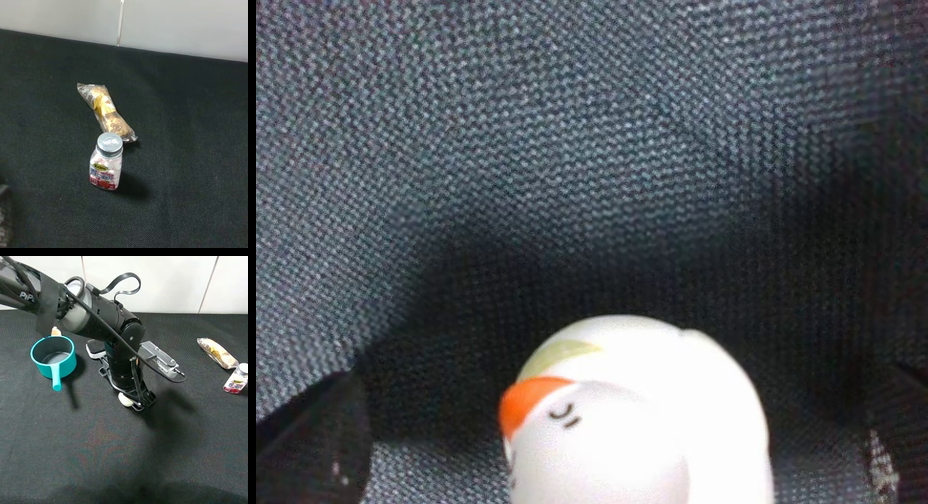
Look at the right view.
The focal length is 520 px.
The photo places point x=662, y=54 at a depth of 10.4 centimetres.
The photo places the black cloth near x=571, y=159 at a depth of 10.8 centimetres.
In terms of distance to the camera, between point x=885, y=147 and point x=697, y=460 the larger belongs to point x=885, y=147.
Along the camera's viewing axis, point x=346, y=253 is 11.3 centimetres out.
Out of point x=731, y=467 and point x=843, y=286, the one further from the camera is point x=843, y=286.
